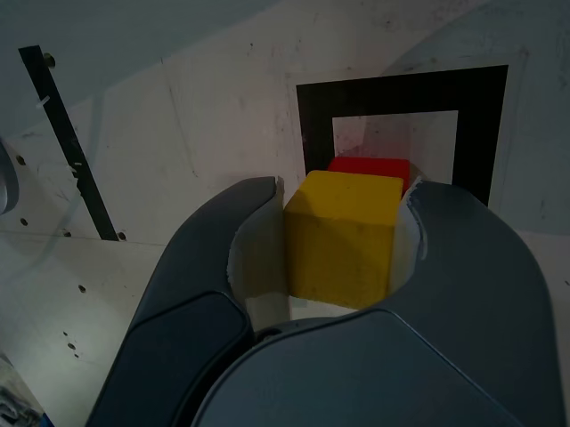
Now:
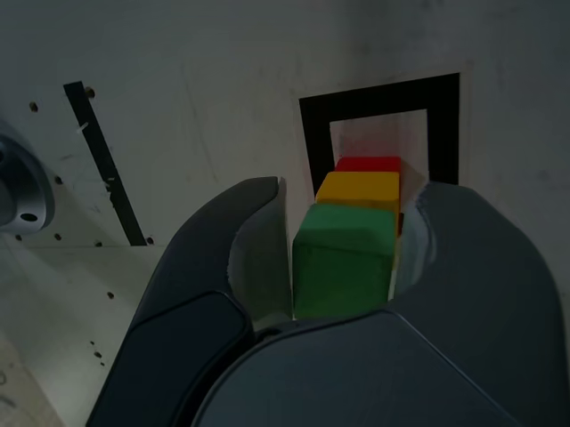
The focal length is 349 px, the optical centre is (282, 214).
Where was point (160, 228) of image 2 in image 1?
[135, 223]
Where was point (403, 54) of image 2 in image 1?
[434, 34]
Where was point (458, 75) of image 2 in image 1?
[505, 67]
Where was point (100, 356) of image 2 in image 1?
[73, 347]
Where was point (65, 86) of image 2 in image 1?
[21, 51]
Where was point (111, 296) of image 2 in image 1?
[83, 290]
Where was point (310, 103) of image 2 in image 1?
[309, 91]
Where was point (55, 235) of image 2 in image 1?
[21, 219]
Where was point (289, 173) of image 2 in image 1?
[281, 172]
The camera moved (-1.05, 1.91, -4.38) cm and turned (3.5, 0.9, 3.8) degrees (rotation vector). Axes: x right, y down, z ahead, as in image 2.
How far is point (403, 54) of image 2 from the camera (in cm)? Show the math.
Match in image 1: (434, 34)
Lens distortion: small
With the camera's turn undone = (434, 34) rotated by (-3.5, -0.9, -3.8) degrees = (412, 52)
Shift in x = 412 - 403 = 9 px, too small to triangulate
Estimated depth ~ 20.4 cm
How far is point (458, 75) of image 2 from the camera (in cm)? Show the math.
Match in image 1: (505, 67)
Lens distortion: small
With the camera's turn undone = (505, 67) rotated by (-3.5, -0.9, -3.8) degrees = (483, 79)
Shift in x = 483 - 458 = 25 px
Pixels from centre = 483 - 282 = 201 px
Depth = (focal length * move right - pixels from centre * move ahead) / shift = (349 * (-1.05) - 201 * (-4.38)) / 25 = (-366.45 - (-880.38)) / 25 = 513.93 / 25 = 20.6 cm
